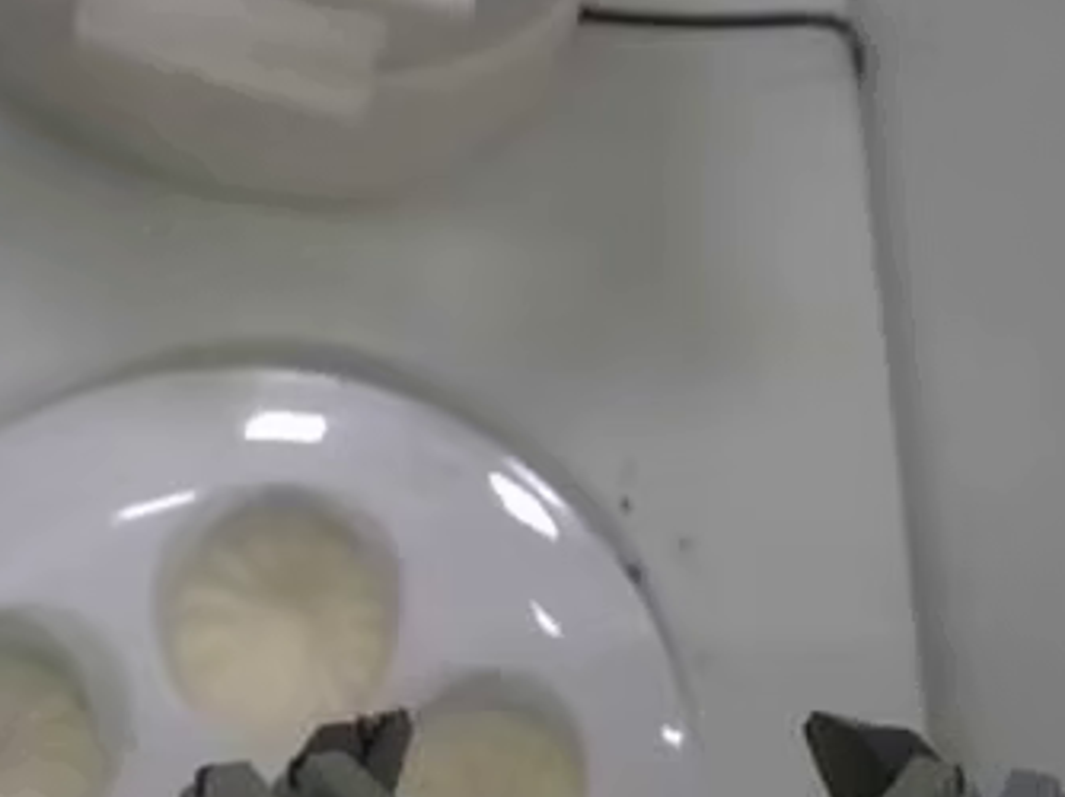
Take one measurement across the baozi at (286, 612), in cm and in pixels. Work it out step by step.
True size ≈ 8.6 cm
Edges: (166, 659), (397, 569)
Apparent size = √((397 - 166)² + (659 - 569)²) = 248 px
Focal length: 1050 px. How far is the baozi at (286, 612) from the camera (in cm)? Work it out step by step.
Distance from the camera = focal length · true size / apparent size = 1050 · 8.6 / 248 = 36.4 cm
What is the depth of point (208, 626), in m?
0.366
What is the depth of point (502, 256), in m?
0.448
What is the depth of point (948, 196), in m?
0.512
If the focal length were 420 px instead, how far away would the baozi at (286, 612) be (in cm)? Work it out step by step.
Distance from the camera = focal length · true size / apparent size = 420 · 8.6 / 248 = 14.6 cm
